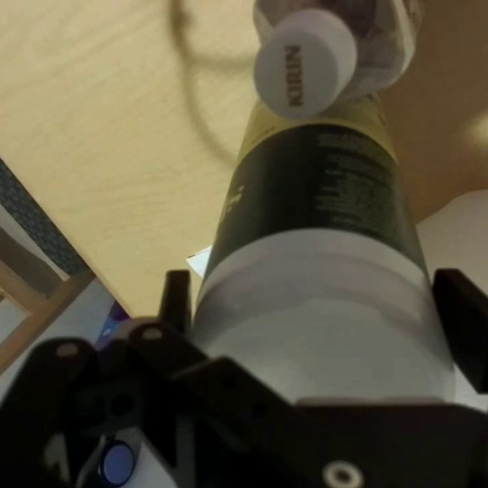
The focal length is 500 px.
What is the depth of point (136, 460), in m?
1.147
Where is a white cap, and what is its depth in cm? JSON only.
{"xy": [308, 53], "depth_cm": 15.0}
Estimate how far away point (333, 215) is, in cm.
15.0
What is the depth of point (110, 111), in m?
0.464
